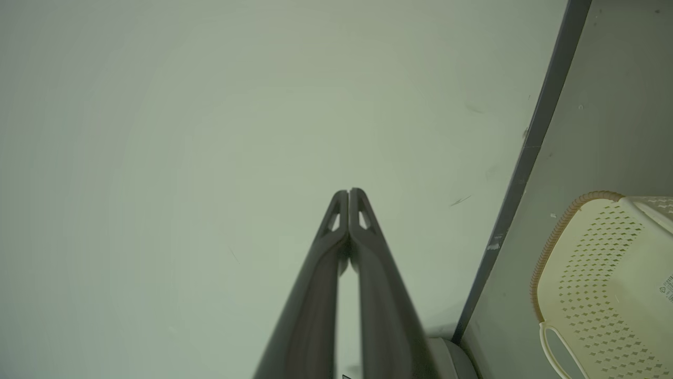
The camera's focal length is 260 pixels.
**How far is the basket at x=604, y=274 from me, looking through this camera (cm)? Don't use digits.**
forty-three centimetres

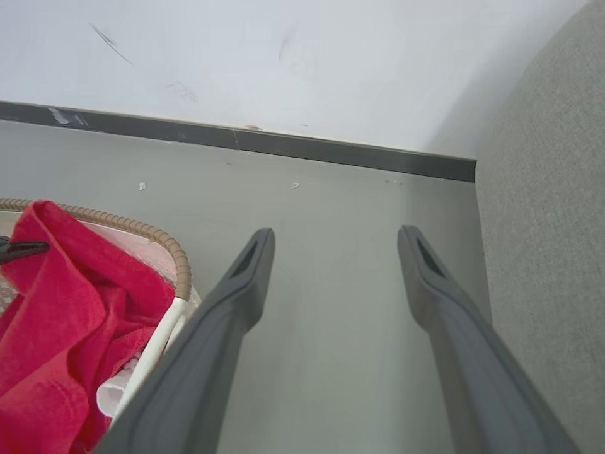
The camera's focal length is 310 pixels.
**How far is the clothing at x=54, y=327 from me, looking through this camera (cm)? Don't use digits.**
twenty-seven centimetres

